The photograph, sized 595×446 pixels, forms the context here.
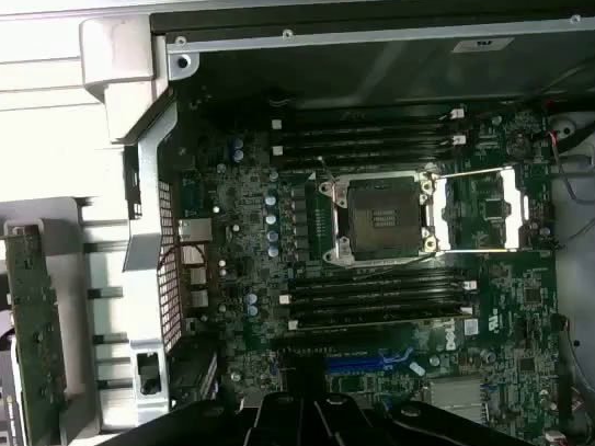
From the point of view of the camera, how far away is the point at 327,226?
0.356 meters

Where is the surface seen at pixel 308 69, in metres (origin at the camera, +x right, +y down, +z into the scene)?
(0.006, -0.088, 0.253)

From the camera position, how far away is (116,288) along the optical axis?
36.3cm

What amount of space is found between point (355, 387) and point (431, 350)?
0.231 feet

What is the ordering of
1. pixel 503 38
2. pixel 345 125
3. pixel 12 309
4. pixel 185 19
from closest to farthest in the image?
1. pixel 185 19
2. pixel 503 38
3. pixel 12 309
4. pixel 345 125

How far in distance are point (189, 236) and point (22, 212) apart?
15.7 centimetres

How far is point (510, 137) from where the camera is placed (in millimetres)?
367

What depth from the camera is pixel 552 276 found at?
1.209 ft

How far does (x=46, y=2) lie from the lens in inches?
14.16

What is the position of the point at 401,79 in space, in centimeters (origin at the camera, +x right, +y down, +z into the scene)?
(7.0, -9.6, 29.7)

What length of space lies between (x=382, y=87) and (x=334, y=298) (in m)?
0.167

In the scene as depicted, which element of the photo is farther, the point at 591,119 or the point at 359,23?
the point at 591,119

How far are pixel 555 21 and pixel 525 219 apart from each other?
5.48 inches

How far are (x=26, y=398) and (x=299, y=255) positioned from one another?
0.721ft

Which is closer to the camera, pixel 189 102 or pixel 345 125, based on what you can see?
pixel 189 102

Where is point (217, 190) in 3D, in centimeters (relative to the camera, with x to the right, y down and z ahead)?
(-6.5, -2.7, 35.1)

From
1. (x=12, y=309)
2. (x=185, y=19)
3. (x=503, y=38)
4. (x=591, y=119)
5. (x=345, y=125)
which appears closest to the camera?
(x=185, y=19)

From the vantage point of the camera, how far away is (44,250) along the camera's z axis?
1.038ft

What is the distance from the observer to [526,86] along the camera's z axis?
1.106ft

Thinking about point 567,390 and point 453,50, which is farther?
point 567,390

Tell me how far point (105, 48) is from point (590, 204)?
386 millimetres

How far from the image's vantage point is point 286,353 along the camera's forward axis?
0.351 metres

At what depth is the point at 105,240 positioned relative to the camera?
0.363m
